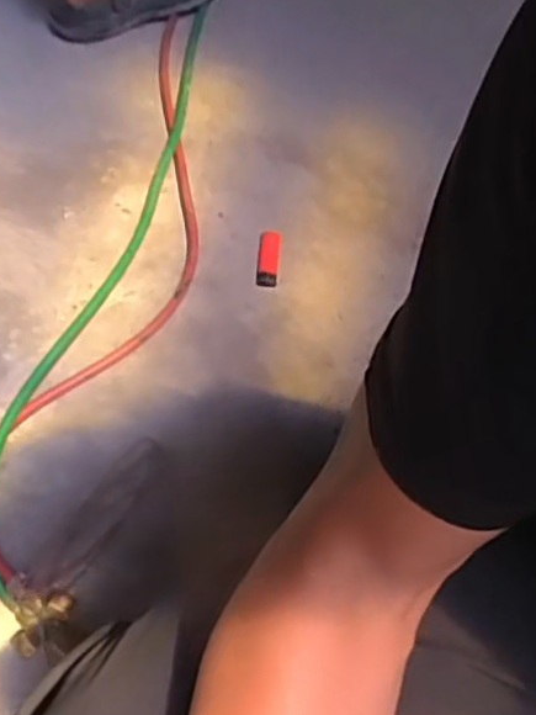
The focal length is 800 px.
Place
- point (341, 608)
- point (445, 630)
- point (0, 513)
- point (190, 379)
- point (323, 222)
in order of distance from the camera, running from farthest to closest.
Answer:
1. point (323, 222)
2. point (190, 379)
3. point (0, 513)
4. point (445, 630)
5. point (341, 608)

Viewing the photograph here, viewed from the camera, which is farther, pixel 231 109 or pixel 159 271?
pixel 231 109

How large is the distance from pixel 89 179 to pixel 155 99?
158mm

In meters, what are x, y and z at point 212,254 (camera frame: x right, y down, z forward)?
(-0.066, -0.116, 0.985)

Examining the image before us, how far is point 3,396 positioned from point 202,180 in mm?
390

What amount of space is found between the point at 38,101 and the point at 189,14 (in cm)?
26.2

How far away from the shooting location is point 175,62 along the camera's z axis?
46.10 inches

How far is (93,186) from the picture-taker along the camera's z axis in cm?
105.8

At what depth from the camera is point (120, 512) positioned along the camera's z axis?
0.801 meters

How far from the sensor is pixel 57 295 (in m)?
0.957

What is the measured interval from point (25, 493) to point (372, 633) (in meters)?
0.557

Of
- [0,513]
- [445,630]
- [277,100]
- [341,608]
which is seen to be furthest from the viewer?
[277,100]

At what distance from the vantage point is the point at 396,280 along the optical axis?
0.977 m

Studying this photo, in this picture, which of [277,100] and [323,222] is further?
[277,100]

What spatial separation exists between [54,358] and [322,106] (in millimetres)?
513

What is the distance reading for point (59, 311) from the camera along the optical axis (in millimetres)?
943

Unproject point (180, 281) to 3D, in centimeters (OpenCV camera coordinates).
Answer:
(-10.2, -8.3, 96.1)

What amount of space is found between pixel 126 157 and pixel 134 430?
1.343ft

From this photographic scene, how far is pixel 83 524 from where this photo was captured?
31.15 inches

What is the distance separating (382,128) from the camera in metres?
1.122

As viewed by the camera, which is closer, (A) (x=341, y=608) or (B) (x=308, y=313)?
(A) (x=341, y=608)

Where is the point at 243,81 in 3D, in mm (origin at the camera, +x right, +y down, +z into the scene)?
(-33, -358, 1151)

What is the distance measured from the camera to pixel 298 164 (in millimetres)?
1088
